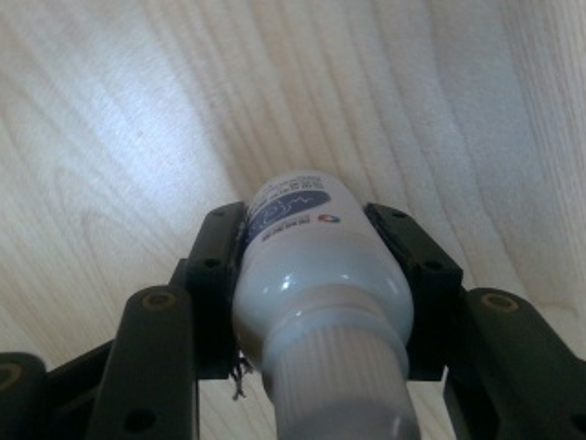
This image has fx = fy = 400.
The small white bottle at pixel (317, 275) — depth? Roughly 68 mm.
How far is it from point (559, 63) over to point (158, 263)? Roughly 132 mm.
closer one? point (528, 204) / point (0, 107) Point (0, 107).
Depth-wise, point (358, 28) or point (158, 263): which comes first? Point (358, 28).
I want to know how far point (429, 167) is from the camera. Roughly 123 mm.
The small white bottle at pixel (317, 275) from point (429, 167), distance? Roughly 71 mm.
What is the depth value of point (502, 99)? Roughly 118 mm.
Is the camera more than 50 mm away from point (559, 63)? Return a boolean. True
